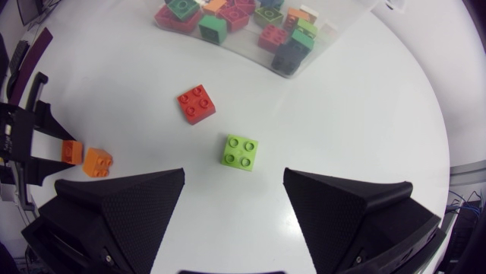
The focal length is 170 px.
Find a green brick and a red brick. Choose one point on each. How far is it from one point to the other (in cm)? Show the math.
Green brick: pixel (241, 152), depth ≈ 17.1 cm
Red brick: pixel (197, 103), depth ≈ 17.9 cm
Offset in the image plane ≈ 6.9 cm
Depth offset = 17.9 − 17.1 = 0.8 cm
Straight-line distance = √(offset in the image plane² + depth offset²) = √(6.9² + 0.8²) = 6.9 cm
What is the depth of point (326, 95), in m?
0.212
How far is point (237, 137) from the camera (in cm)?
17.3
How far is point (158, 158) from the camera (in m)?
0.183
